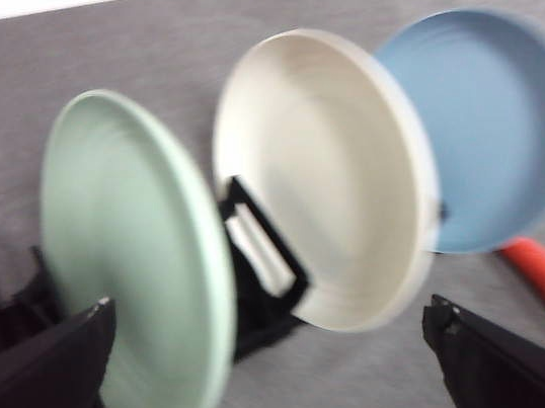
end effector to the plate near (134, 233) axial (mm)	138
the plate near (134, 233) L/R	left
